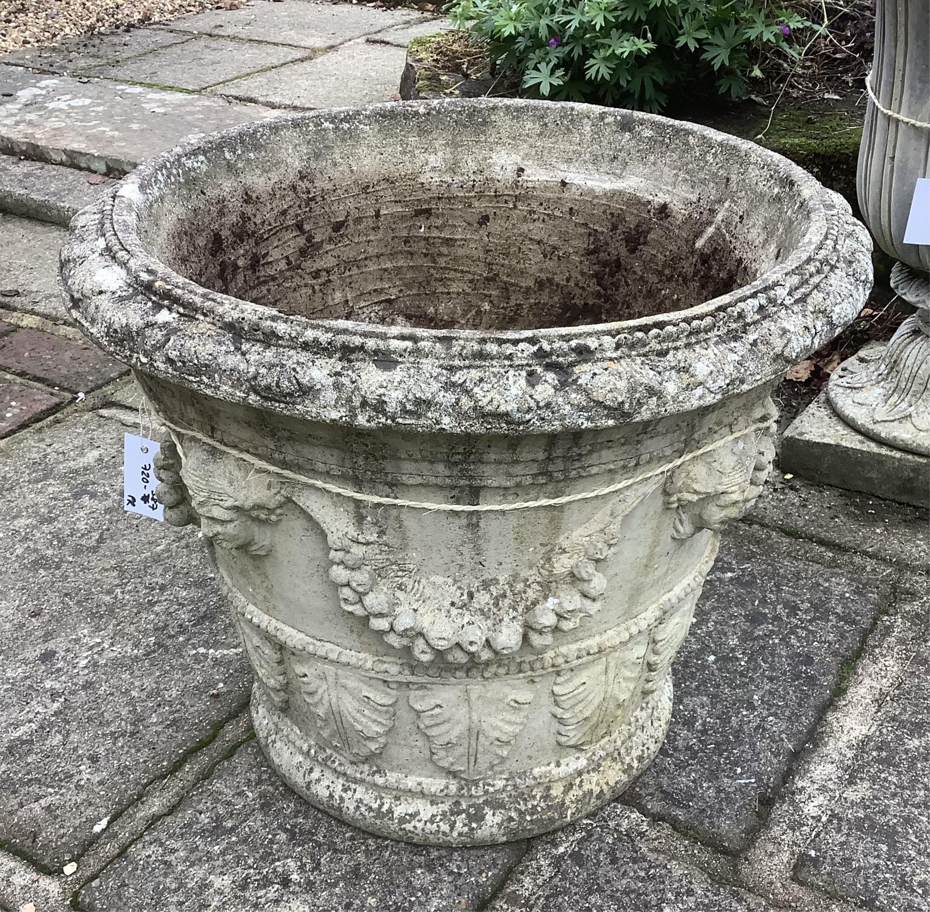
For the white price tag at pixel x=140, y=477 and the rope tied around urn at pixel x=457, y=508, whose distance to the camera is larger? My answer is the white price tag.
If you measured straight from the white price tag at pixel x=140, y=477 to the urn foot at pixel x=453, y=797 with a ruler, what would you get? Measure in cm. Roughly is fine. Straight line: 38 cm.
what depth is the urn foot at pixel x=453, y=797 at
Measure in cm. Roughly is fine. 125 cm, roughly.
